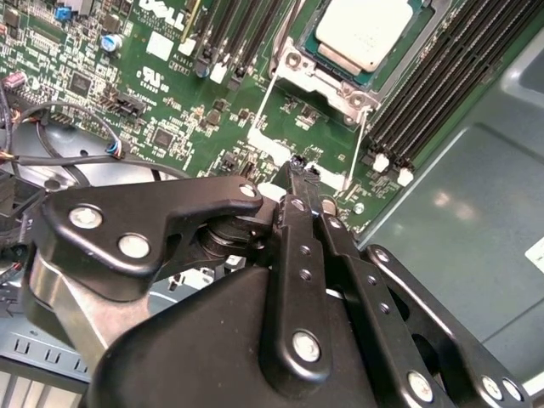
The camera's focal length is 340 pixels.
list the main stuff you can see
A black gripper, a green motherboard, a CPU in its socket, memory slots, cables, small chips and a grey metal case.
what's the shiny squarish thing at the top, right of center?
It's a processor with a silvery metal lid, sitting in its socket.
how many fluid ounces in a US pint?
There are 16 US fluid ounces in a US pint.
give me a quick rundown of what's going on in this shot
A black robot gripper is reaching over a green circuit board mounted in a metal case. Its fingertips are close together near the processor socket. Cables run along the left side, and bare grey sheet metal fills the right.
is the camera less than 8.5 cm away from the point at (336,103)
True or false?
false
is the cpu @ (368,29) nearer to camera compared to the point at (329,242)
True or false?
false
